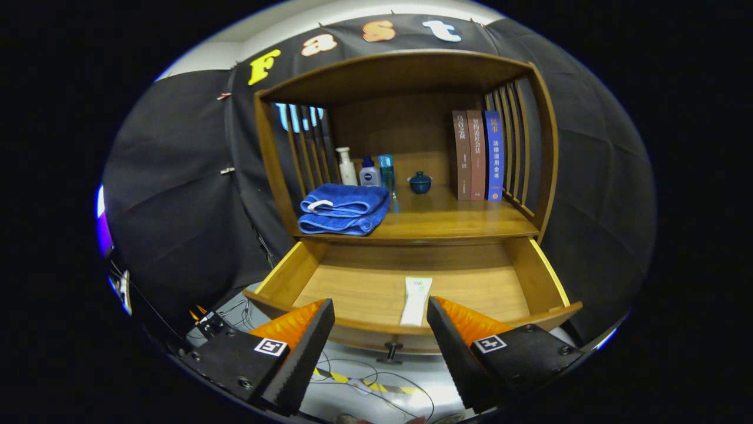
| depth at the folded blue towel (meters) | 0.391 |
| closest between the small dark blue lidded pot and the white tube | white tube |
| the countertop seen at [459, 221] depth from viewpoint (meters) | 0.381 |
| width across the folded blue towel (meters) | 0.197 |
